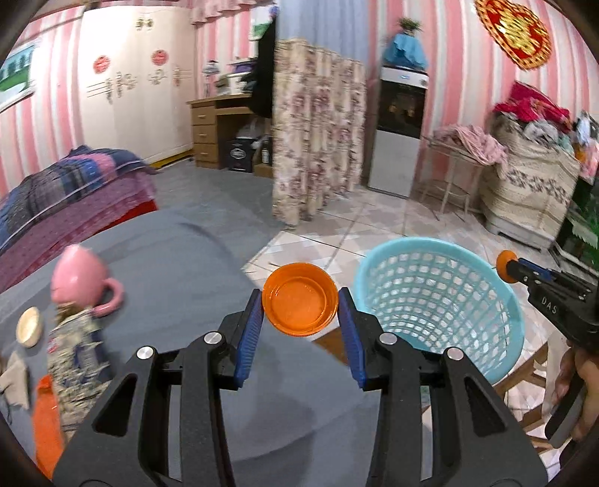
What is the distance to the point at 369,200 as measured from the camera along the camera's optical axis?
1632mm

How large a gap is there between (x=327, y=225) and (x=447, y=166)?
125.3 centimetres

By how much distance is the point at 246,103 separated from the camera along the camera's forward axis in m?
1.712

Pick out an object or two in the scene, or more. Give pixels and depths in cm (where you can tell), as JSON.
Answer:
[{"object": "pink mug", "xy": [81, 279]}, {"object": "light-blue mesh basket", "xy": [442, 300]}, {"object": "small wooden dish", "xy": [29, 325]}, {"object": "orange plastic cup", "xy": [300, 298], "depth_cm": 12.3}, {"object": "grey table", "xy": [180, 270], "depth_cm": 26.5}, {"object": "patterned wrapper", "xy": [75, 356]}]

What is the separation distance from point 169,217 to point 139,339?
23.7 cm

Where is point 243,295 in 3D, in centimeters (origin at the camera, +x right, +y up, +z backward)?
(-6.1, -6.2, -24.3)

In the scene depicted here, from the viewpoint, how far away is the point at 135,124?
1814mm

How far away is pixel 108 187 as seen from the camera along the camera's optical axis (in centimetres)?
80.6

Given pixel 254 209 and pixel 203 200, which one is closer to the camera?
pixel 254 209

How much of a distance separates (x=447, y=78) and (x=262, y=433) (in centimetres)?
222.8

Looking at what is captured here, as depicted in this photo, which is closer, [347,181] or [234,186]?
[347,181]

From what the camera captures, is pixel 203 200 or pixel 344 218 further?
pixel 203 200

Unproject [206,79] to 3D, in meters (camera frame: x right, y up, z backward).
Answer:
(-1.087, 1.864, -2.091)

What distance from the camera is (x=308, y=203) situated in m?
1.245

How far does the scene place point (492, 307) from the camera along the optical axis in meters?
0.249

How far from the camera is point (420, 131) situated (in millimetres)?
1407

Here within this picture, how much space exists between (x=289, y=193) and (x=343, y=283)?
1.604 feet

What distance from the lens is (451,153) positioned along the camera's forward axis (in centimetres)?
125.6
